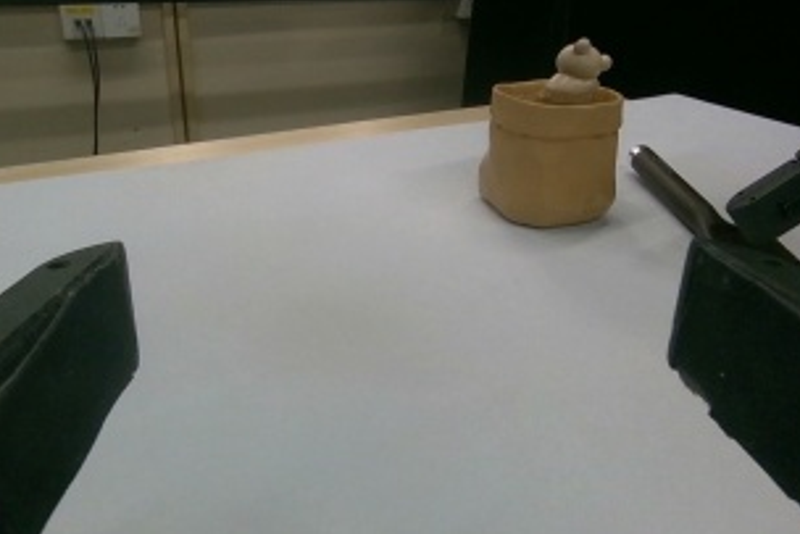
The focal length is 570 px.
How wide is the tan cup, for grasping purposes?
The tan cup: about 74 millimetres.
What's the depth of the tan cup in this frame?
Approximately 331 millimetres.
